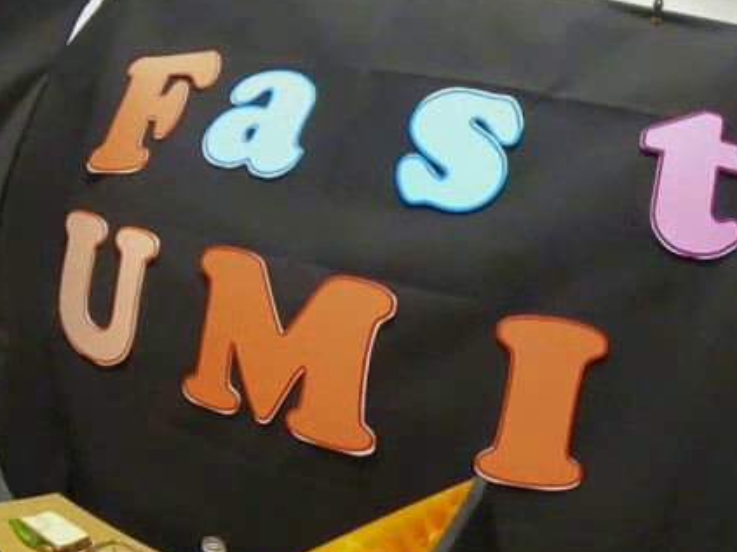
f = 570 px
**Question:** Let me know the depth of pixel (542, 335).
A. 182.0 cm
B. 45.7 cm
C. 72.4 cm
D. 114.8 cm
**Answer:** C

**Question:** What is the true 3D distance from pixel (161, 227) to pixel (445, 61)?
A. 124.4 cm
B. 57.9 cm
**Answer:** B

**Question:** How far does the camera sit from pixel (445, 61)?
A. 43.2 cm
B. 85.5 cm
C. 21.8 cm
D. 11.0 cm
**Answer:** B

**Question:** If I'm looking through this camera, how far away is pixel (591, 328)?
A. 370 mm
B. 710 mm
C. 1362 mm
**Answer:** B

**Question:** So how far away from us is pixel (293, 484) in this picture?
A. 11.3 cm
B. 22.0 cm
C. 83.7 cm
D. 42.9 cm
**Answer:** C

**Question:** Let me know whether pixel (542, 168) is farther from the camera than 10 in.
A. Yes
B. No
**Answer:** A

